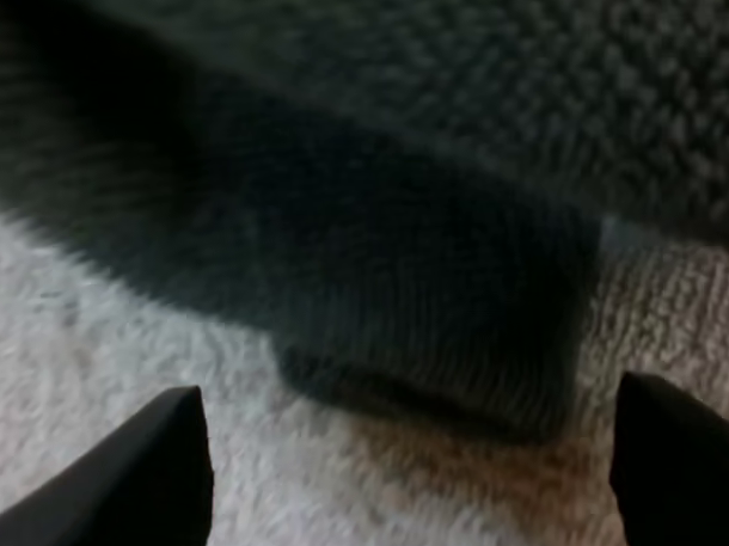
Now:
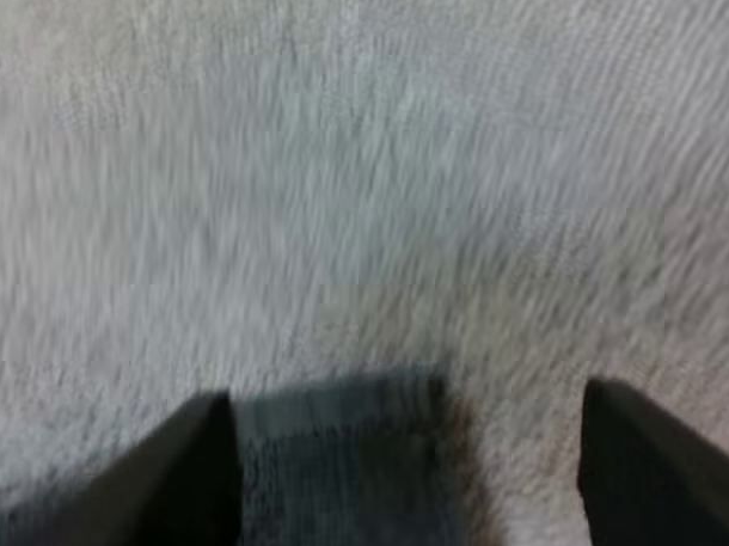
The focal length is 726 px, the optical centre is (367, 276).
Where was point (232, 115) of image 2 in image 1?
out of view
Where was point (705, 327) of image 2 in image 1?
out of view
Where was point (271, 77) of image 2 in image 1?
out of view
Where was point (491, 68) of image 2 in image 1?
out of view
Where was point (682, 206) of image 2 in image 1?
out of view
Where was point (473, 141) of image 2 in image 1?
out of view
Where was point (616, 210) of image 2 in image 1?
out of view
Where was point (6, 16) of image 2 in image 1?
out of view
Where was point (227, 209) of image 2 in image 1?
out of view
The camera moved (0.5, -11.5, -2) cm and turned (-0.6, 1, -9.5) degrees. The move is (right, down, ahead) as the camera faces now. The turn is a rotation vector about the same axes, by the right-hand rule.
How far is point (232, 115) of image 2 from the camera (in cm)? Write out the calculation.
In image 1: out of view, so can't triangulate
Estimated depth ≈ 16.2 cm
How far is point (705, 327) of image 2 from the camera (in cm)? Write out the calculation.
In image 1: out of view, so can't triangulate
Estimated depth ≈ 12.7 cm
